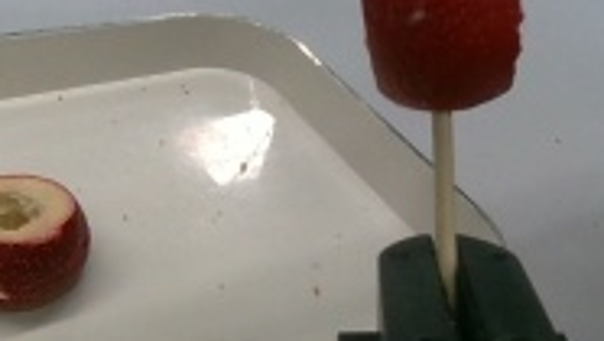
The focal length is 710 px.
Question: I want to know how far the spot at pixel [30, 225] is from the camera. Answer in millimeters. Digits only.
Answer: 157

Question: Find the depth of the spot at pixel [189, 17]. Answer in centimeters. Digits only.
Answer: 25.0

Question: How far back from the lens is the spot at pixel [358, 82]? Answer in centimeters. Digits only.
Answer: 27.2

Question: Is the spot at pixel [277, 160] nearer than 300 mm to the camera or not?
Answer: Yes.

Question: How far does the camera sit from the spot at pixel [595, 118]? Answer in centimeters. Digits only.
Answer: 28.1

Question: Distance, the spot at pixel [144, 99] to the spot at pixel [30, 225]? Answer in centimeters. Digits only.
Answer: 8.7

